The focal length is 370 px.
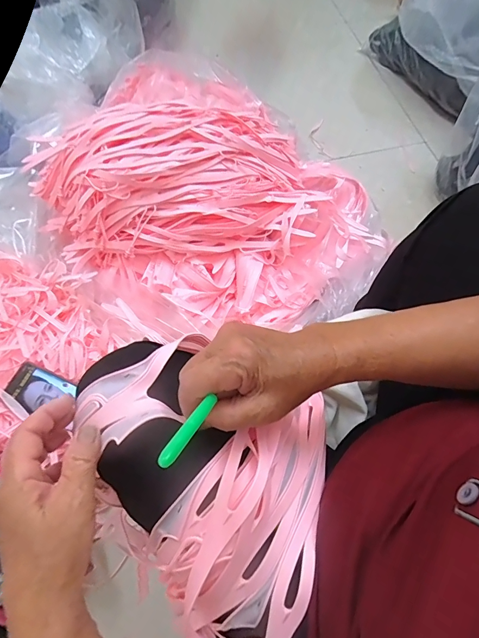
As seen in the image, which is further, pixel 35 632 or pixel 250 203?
pixel 250 203

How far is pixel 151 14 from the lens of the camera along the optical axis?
107.1 centimetres

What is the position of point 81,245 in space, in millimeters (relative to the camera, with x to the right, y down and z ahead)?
(-316, -147, 738)

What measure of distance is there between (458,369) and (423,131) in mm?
971

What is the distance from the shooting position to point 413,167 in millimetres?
950

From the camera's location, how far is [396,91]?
1064mm

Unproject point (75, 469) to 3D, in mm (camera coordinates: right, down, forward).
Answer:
(-108, 99, 242)

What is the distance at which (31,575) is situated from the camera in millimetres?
204

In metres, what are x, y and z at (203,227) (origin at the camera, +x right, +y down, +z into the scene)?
(-0.069, -0.177, 0.712)

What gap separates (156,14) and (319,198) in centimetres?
83.1

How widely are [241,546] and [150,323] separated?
18.48 inches

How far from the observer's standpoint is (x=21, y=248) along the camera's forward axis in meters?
0.777

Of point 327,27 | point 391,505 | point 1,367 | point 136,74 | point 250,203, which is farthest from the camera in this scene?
point 327,27

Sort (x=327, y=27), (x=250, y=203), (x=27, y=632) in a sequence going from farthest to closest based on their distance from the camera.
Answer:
(x=327, y=27) > (x=250, y=203) > (x=27, y=632)

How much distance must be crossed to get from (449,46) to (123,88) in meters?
0.810

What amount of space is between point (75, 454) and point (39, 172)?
2.260 ft

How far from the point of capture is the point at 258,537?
0.875 feet

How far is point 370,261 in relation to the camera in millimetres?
713

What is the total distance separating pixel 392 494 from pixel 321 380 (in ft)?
0.320

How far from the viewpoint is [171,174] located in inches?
26.73

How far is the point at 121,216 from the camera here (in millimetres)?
695

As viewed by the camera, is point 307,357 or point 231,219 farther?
point 231,219

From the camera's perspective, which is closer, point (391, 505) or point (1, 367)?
point (391, 505)
